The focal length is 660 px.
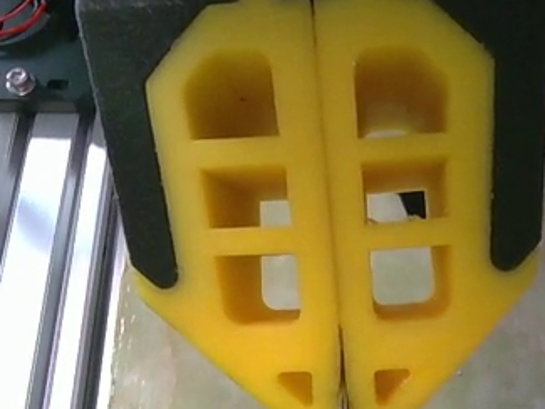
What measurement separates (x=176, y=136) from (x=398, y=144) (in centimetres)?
2.6

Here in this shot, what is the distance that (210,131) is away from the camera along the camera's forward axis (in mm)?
81

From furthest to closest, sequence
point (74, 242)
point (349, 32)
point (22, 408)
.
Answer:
1. point (74, 242)
2. point (22, 408)
3. point (349, 32)

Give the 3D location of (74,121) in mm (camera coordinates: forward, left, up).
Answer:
(338, 98, 41)

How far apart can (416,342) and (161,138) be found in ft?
0.13

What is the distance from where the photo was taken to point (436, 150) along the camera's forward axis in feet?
0.24

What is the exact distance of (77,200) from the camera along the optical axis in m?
0.32

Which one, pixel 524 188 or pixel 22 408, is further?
pixel 22 408

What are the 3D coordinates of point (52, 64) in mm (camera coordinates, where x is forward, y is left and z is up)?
(343, 111, 71)

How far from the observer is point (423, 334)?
3.20 inches

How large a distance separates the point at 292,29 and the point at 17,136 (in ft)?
0.96

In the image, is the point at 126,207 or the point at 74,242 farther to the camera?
the point at 74,242

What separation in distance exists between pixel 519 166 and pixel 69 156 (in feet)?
0.94

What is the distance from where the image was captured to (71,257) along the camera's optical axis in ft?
0.99

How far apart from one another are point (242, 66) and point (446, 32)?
0.92 inches

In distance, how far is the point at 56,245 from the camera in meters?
0.31

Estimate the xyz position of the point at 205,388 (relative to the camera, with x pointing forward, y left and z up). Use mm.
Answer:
(269, 27, -76)

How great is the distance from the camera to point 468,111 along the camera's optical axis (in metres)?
0.07

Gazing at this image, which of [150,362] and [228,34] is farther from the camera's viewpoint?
[150,362]

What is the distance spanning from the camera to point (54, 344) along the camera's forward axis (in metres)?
0.28

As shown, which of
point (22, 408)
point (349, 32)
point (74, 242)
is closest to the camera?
point (349, 32)

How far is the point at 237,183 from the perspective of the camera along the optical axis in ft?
0.27

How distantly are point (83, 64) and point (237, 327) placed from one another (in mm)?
287
